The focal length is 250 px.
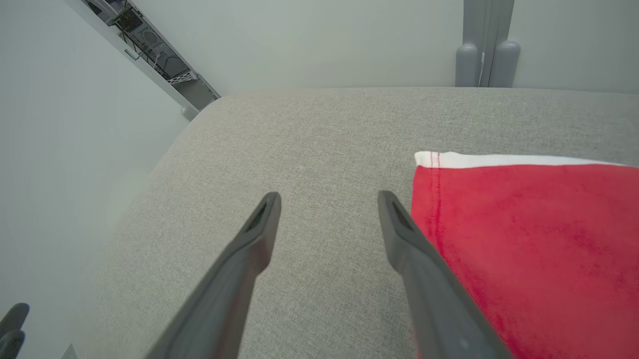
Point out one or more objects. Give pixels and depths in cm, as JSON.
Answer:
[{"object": "garment", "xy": [523, 239], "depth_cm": 12.0}]

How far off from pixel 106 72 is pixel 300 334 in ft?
2.784

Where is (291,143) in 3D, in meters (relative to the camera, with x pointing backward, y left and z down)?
(-0.323, 0.035, -0.046)

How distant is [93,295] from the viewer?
0.351 metres

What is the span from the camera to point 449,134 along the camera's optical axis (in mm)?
238

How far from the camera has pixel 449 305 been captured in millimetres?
60

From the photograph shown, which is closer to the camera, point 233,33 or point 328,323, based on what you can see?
point 328,323

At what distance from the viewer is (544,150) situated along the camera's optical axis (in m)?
0.195

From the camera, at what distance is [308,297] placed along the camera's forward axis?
0.683ft

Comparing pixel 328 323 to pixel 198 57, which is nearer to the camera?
pixel 328 323

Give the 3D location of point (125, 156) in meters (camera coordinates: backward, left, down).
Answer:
(-0.736, 0.587, -0.069)

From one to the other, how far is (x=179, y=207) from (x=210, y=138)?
131 mm

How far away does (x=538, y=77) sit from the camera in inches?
18.32

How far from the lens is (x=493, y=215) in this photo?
13.3cm

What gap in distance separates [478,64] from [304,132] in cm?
41.9

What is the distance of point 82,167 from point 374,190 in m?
0.823

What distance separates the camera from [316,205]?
253mm

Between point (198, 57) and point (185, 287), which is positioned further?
point (198, 57)
